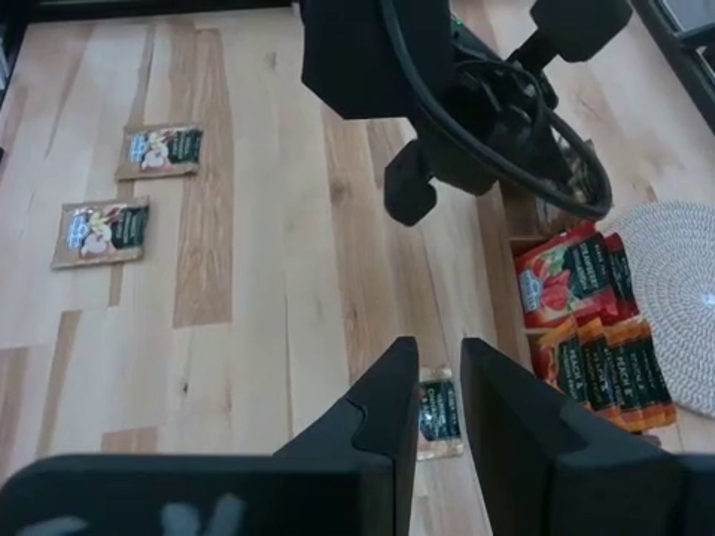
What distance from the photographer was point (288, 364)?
1.217 ft

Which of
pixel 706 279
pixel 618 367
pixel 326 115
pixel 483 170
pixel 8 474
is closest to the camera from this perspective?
pixel 483 170

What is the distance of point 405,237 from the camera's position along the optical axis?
16.64 inches

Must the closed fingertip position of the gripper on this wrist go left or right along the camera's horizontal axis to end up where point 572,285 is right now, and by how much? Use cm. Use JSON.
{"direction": "right", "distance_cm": 13.1}

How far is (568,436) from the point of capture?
0.200ft

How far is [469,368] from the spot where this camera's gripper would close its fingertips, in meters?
0.015

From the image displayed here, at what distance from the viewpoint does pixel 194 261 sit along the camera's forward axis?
1.370 feet

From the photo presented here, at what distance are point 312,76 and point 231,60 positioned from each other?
0.394m

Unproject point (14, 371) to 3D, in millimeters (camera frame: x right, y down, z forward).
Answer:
(-253, 77, 375)

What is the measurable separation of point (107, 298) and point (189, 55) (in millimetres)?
296

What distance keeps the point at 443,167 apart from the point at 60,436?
0.320 meters

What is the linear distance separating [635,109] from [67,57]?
61.4cm

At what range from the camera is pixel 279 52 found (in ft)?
1.792

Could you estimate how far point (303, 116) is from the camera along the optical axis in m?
0.498

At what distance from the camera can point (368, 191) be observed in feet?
1.471

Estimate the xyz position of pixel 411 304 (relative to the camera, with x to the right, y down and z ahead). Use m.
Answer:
(0.045, 0.030, 0.392)

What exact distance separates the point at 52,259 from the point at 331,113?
28.4 cm

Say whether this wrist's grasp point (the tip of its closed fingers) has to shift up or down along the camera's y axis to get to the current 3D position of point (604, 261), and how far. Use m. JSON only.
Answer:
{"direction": "up", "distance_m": 0.024}

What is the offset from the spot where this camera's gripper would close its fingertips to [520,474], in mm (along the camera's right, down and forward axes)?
(5, 10, -40)

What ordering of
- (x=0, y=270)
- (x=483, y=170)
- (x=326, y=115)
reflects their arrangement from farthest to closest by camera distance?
(x=326, y=115) > (x=0, y=270) > (x=483, y=170)

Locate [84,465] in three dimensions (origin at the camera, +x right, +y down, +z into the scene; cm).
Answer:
(-2.0, 1.5, 3.8)

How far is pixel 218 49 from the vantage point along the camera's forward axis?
1.805 ft

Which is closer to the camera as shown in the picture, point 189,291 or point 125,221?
point 189,291

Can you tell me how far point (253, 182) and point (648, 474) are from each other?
1.464ft

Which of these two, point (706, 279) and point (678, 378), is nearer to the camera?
point (678, 378)

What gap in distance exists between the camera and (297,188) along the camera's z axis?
0.453 meters

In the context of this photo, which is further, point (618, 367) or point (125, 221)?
point (125, 221)
